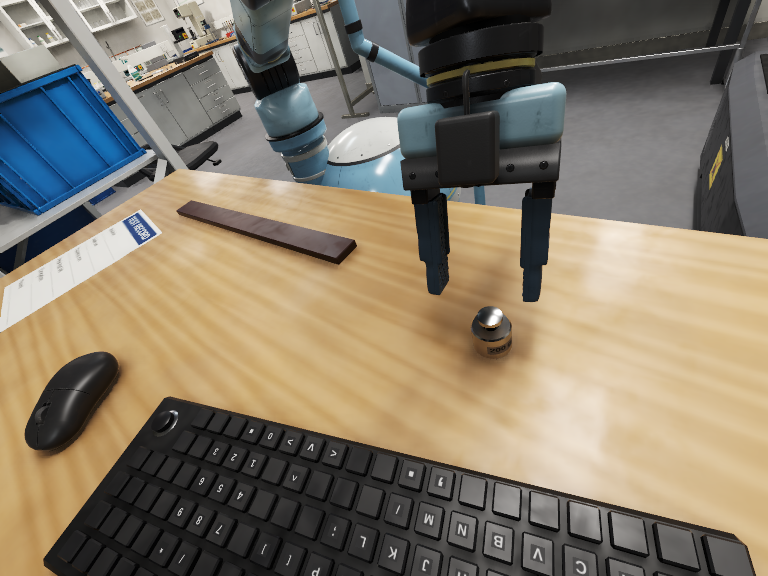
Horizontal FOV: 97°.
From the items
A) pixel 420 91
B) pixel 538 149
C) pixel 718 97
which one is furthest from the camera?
pixel 420 91

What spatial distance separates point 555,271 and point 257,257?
15.71 inches

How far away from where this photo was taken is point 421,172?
22.1cm

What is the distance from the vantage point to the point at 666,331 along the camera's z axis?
26.2 cm

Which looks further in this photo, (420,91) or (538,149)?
(420,91)

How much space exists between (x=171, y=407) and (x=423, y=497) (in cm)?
25.8

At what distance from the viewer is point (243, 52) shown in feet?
2.546

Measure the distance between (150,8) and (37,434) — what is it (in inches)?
370.54

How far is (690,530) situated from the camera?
0.174m

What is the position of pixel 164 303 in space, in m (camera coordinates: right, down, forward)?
(-0.317, 0.022, 0.489)

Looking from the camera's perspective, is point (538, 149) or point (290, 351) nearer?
point (538, 149)

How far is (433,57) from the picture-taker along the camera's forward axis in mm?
184

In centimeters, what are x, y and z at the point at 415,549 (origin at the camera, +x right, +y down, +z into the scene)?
(1.8, 15.1, 19.5)

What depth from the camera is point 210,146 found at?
183.1 cm

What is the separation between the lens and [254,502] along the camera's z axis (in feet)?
0.782

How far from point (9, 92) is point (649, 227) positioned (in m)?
1.440

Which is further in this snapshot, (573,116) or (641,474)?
(573,116)

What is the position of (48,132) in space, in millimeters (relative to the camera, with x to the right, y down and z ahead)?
(-963, -446, 972)

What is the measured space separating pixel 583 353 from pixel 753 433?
0.098 m

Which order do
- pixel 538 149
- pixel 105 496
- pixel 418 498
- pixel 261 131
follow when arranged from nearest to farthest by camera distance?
pixel 538 149 → pixel 418 498 → pixel 105 496 → pixel 261 131

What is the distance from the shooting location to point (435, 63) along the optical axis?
0.605 ft

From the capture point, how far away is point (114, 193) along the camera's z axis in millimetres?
4186

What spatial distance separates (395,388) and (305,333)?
128mm
